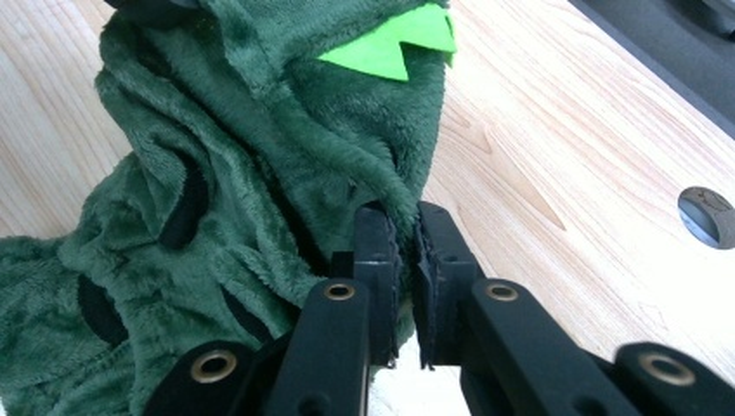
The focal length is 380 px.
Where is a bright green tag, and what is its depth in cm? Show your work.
Location: (371, 56)
Endpoints: (380, 26), (402, 81)
Size in the image = sqrt((402 - 380)^2 + (81 - 26)^2) = 59 px
Physical size ≈ 1.5 cm
Depth = focal length * physical size / size in the image = 380 * 1.5 / 59 = 9.7 cm
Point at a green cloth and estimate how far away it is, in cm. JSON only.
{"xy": [299, 134], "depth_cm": 9.9}
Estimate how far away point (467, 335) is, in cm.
7.3
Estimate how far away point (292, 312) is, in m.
0.122
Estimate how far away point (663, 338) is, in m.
0.232
